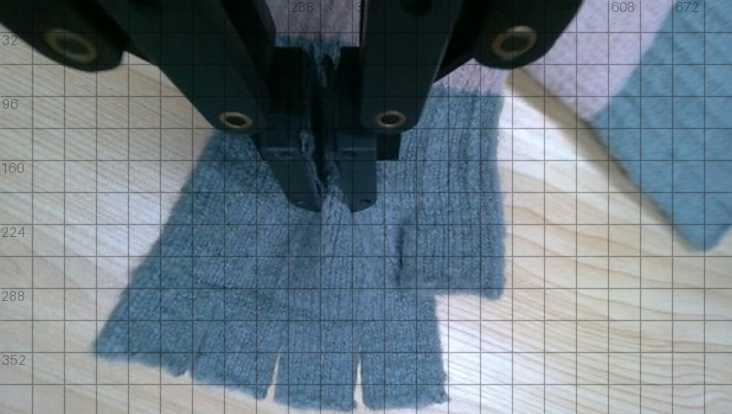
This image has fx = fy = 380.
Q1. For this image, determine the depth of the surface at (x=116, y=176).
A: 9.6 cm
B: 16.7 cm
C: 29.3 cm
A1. B: 16.7 cm

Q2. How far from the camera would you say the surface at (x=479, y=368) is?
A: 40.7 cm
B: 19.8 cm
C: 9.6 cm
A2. B: 19.8 cm

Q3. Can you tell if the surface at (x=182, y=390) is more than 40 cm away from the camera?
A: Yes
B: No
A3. B: No

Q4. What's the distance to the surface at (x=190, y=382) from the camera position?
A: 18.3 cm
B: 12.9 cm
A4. A: 18.3 cm

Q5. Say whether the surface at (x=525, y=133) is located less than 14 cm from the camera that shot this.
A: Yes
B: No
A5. B: No

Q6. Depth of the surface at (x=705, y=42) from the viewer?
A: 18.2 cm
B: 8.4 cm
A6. A: 18.2 cm

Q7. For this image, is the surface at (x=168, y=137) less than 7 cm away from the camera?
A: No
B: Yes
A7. A: No

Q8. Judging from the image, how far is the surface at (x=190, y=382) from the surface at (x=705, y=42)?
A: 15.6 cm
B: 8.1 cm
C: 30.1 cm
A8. C: 30.1 cm

